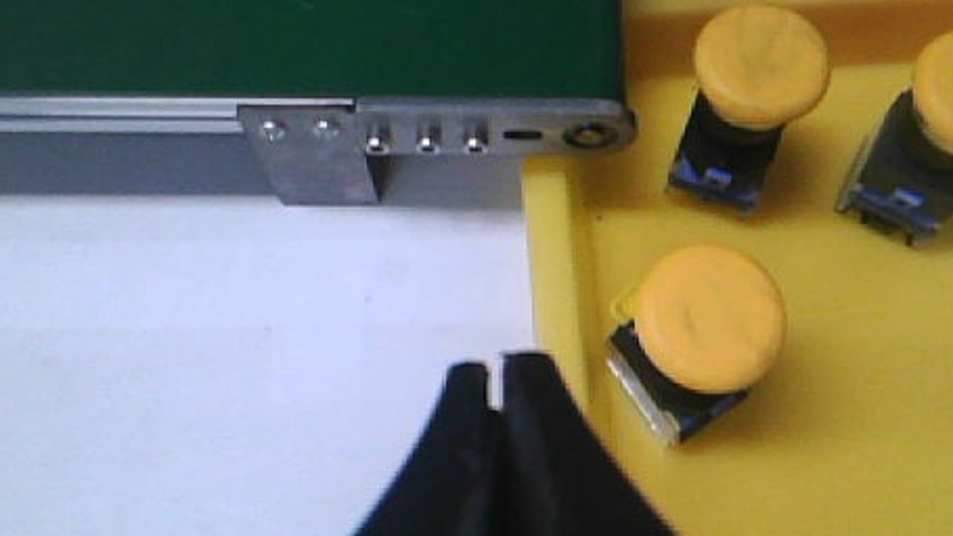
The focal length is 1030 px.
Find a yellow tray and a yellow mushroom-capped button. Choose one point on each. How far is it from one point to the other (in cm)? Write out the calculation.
Yellow tray: at (933, 495), depth ≈ 31.1 cm
Yellow mushroom-capped button: at (711, 317), depth ≈ 25.7 cm
Gap in the image plane ≈ 9.9 cm
Depth gap = 31.1 - 25.7 = 5.4 cm
Straight-line distance = √(gap in the image plane² + depth gap²) = √(9.9² + 5.4²) = 11.3 cm
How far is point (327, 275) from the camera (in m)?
0.344
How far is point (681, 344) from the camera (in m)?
0.255
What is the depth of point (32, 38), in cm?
30.1
